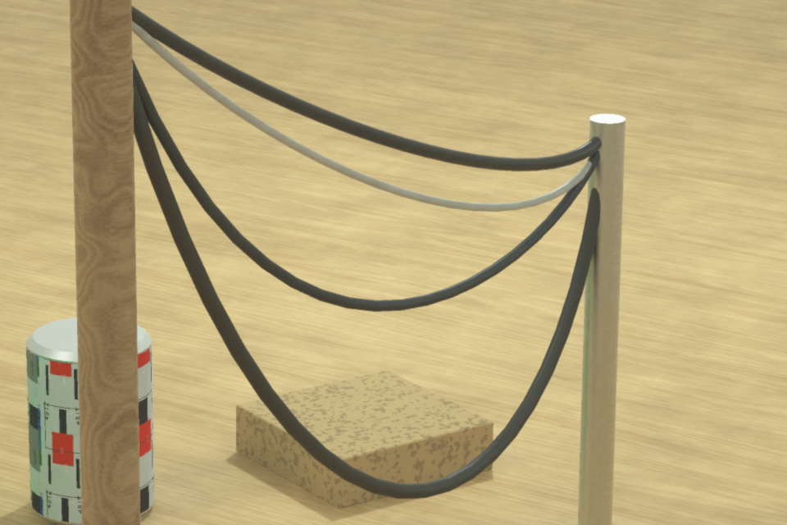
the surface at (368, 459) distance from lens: 6.0 feet
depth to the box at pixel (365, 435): 6.1 feet
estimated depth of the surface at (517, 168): 4.7 feet
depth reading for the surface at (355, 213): 7.9 feet
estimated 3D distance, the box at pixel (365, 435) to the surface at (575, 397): 0.7 feet
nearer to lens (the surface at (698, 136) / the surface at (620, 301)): the surface at (620, 301)
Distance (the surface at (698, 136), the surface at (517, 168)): 4.0 feet
